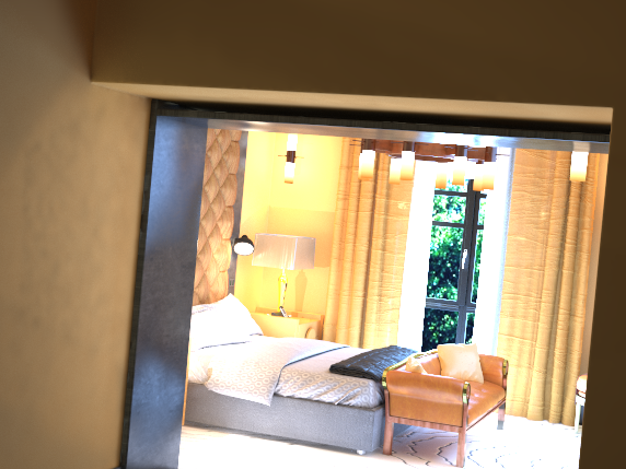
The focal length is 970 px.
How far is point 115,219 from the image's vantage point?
16.7 feet

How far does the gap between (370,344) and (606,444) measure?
5249 mm

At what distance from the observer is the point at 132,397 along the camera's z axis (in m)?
5.34

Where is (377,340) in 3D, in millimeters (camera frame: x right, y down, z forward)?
(606, 1001, 9120)

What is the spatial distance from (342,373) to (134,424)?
1.92 metres

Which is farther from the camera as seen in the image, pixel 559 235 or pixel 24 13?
pixel 559 235

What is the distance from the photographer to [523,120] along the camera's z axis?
463 centimetres

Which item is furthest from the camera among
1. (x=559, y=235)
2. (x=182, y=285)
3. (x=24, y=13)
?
(x=559, y=235)

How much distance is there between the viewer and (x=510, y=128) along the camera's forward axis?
16.5 ft

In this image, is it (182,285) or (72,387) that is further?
(182,285)

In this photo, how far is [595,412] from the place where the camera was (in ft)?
12.7

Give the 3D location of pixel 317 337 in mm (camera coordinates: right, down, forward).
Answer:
(51, 993, 9369)

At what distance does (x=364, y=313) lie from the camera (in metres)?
9.18

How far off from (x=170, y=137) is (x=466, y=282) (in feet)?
14.7

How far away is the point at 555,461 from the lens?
699 centimetres

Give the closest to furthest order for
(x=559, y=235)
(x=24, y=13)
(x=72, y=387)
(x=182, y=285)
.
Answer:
(x=24, y=13), (x=72, y=387), (x=182, y=285), (x=559, y=235)

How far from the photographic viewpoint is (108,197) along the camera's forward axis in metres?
5.03

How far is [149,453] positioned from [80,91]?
2.10 meters

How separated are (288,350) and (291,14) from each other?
357cm

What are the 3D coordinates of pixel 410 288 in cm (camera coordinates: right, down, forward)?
(91, 50, 899)

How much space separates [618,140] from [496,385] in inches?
172

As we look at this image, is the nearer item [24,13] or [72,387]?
[24,13]

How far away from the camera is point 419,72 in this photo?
4.18 m
